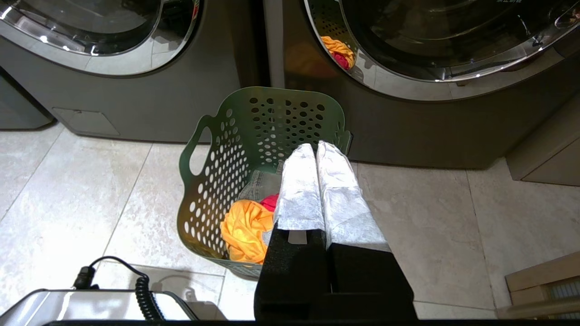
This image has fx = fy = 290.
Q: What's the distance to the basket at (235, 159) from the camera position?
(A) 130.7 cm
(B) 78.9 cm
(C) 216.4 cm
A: (B) 78.9 cm
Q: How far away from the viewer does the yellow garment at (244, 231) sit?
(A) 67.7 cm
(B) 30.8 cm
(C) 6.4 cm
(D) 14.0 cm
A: (A) 67.7 cm
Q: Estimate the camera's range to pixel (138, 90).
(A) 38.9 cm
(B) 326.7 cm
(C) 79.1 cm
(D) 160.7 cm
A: (C) 79.1 cm
